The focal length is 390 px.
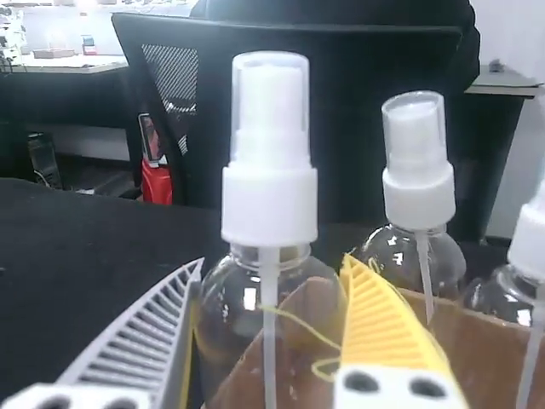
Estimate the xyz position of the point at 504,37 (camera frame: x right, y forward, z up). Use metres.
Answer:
(0.892, 1.424, 0.595)

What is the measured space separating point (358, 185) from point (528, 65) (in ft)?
4.222

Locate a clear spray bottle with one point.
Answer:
(268,204)

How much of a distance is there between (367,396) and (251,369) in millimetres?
36

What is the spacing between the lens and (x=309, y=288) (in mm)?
100

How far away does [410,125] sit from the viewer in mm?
131

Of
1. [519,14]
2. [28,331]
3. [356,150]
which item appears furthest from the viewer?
[519,14]

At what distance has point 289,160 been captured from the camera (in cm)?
9.6

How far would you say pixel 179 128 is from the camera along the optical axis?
59.4 cm

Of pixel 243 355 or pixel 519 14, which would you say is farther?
pixel 519 14

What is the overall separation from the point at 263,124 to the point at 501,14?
171.0 cm

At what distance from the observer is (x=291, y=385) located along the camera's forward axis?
100mm

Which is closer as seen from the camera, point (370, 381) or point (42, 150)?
point (370, 381)

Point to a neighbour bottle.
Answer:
(412, 179)

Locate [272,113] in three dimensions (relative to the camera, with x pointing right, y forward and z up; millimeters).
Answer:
(2, 94, 21)

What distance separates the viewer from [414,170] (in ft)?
0.447

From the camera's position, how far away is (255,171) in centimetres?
9.5

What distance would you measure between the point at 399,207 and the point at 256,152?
0.238 feet

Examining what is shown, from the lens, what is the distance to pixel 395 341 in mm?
85
